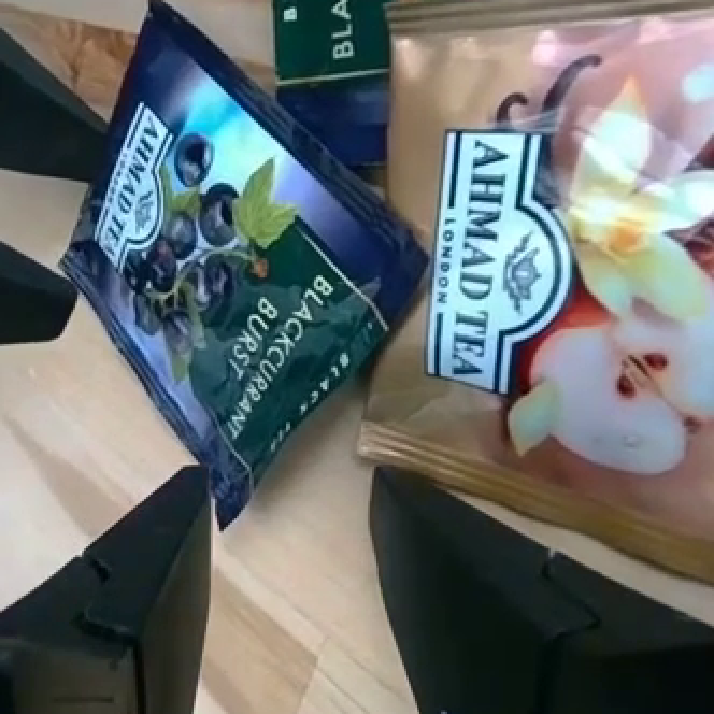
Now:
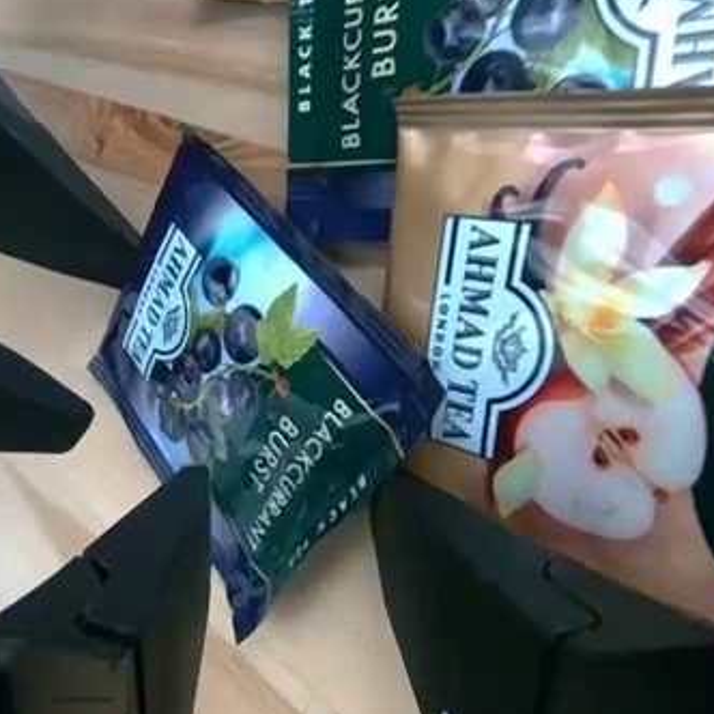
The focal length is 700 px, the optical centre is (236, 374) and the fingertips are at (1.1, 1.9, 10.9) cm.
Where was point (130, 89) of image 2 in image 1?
[99, 1]
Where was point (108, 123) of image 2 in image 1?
[81, 47]
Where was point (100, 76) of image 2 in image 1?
out of view
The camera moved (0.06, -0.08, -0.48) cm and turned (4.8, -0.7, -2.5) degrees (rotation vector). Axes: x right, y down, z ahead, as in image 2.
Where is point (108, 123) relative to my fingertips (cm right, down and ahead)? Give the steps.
Same point in image 1: (81, 47)
Lens distortion: small
With the camera's turn undone = (81, 47) rotated by (-4.8, 0.7, 2.5) degrees = (108, 111)
Disparity in y = 111 - 123 = -12 px
Pixels from centre = 111 - 374 = -263 px
Depth = (focal length * move down - pixels from centre * move ahead) / disparity = (700 * (-0.08) - (-263) * (-0.48)) / (-12) = (-56 - 126.24) / (-12) = -182.24 / (-12) = 15.2 cm
Right of the camera = (x - centre x) * depth / focal length = (108 - 236) * 15.2 / 700 = -2.8 cm
Down from the camera = (y - centre y) * depth / focal length = (123 - 374) * 15.2 / 700 = -5.5 cm
From the fingertips = (right, down, depth) - fingertips = (-2.8, -5.5, 15.2) - (1.1, 1.9, 10.9) = (-3.9, -7.4, 4.3) cm
If I closed now, would that point be between the fingertips? no
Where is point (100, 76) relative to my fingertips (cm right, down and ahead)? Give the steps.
Same point in image 1: out of view, so can't triangulate
Depth by eye ~ 14.5 cm
Right of the camera = (x - centre x) * depth / focal length = (100 - 236) * 14.5 / 700 = -2.8 cm
Down from the camera = (y - centre y) * depth / focal length = (76 - 374) * 14.5 / 700 = -6.2 cm
From the fingertips = (right, down, depth) - fingertips = (-2.8, -6.2, 14.5) - (1.1, 1.9, 10.9) = (-3.9, -8.1, 3.6) cm
If I closed now, would that point be between the fingertips? no
